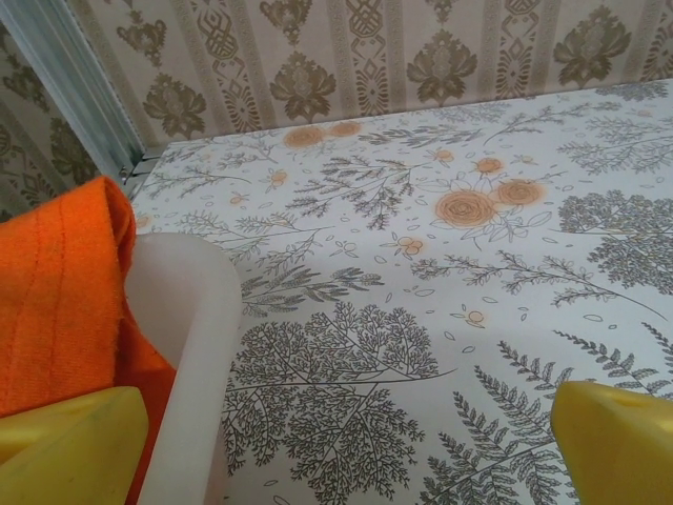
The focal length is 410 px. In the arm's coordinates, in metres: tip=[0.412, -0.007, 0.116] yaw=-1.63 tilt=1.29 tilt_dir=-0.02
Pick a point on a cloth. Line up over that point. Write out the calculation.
Cloth: pixel (70, 339)
Spot straight below the gripper: below the image
Gap right in the image ≈ -0.062 m
Gap up in the image ≈ 0.009 m
Image right, in the arm's axes = (cos(yaw), sin(yaw)) = (cos(-1.63), sin(-1.63)) = (-0.059, -0.998)
Image up, in the arm's axes = (-sin(yaw), cos(yaw)) = (0.998, -0.059)
Move = gap right × image right + gap up × image up = -0.062 × (-0.059, -0.998) + 0.009 × (0.998, -0.059) = (0.013, 0.061) m
New position = tip + move = (0.412, -0.007) + (0.013, 0.061) = (0.425, 0.054) m
Length of the move = √(0.013² + 0.061²) = 0.062 m
Lined up before moving (within 0.02 m)? 0.062 ≥ 0.02, so no
